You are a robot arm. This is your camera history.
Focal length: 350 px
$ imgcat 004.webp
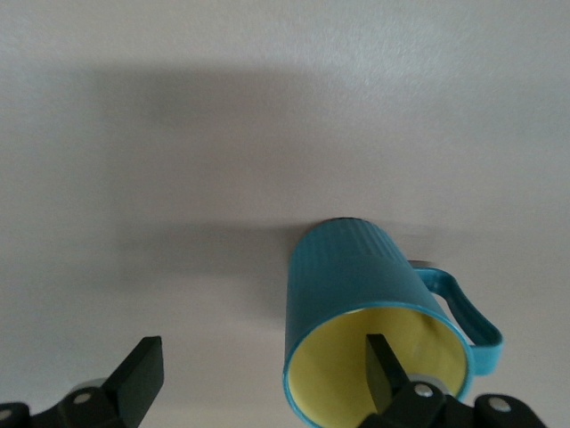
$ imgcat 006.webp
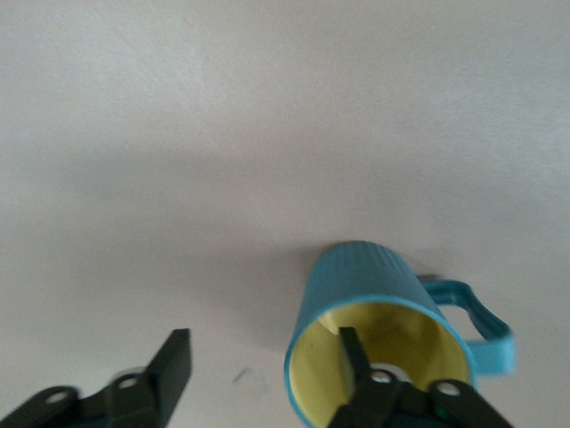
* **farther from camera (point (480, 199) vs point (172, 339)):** point (480, 199)
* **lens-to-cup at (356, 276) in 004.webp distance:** 156 mm
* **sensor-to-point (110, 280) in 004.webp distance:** 238 mm
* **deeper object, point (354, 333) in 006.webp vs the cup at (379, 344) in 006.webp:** the cup at (379, 344) in 006.webp
